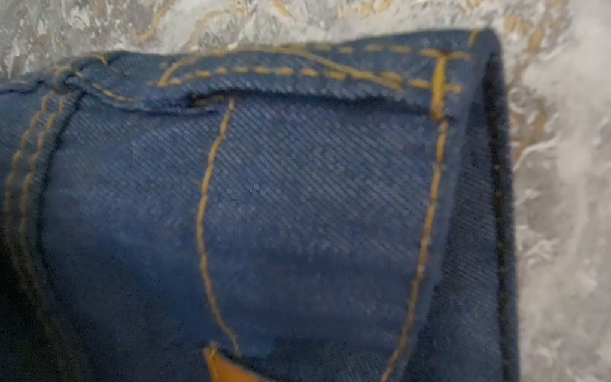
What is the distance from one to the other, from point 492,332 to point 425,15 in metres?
0.064

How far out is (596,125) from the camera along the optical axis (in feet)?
0.233

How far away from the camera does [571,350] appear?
0.267 ft

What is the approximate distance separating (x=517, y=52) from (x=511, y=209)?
28 mm

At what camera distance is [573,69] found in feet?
0.233

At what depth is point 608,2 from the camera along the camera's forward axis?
6.7cm

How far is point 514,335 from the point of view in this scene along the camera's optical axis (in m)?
0.085

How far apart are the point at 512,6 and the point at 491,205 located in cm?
3.6

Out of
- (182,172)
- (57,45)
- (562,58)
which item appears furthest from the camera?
(57,45)

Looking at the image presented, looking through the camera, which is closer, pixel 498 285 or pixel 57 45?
pixel 498 285

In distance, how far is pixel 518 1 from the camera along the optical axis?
0.240ft

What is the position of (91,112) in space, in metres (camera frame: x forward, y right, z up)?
(0.116, -0.060, 0.021)

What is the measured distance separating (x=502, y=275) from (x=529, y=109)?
0.032 metres

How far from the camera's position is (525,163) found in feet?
0.257

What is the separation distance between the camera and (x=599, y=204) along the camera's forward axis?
74mm

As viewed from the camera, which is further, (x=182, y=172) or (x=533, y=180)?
(x=182, y=172)

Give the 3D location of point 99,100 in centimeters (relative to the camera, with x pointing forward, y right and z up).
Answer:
(11.3, -5.7, 2.4)
